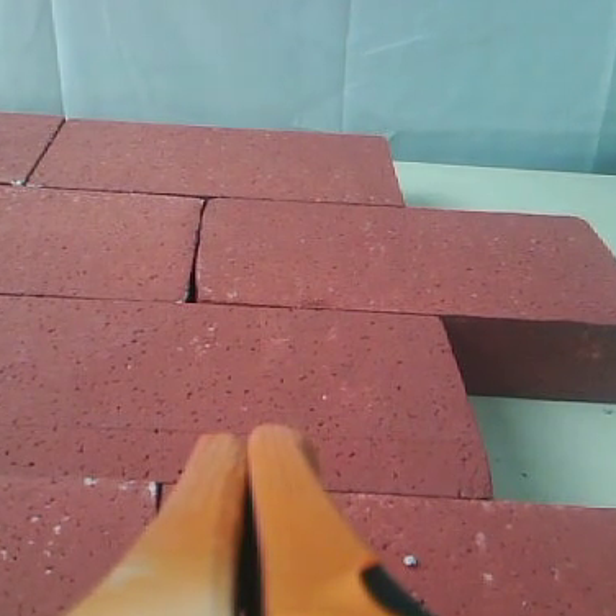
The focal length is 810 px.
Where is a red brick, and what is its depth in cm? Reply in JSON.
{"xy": [95, 154], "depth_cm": 53.7}
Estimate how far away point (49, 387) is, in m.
0.34
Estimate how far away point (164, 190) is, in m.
0.50
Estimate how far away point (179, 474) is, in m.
0.30
